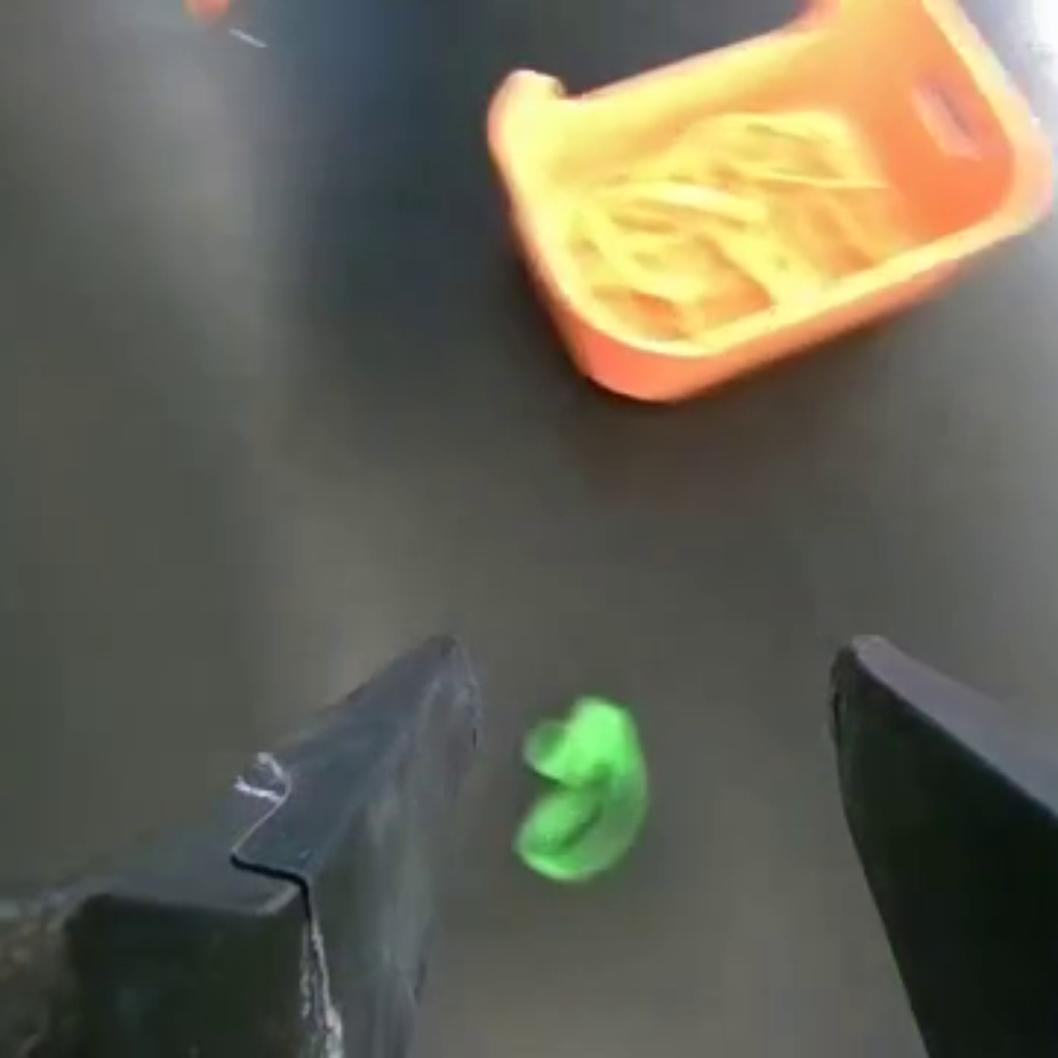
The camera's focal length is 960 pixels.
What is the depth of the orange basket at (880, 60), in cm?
31.4
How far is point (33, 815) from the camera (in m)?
0.278
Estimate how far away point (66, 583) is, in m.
0.296
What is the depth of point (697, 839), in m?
0.294
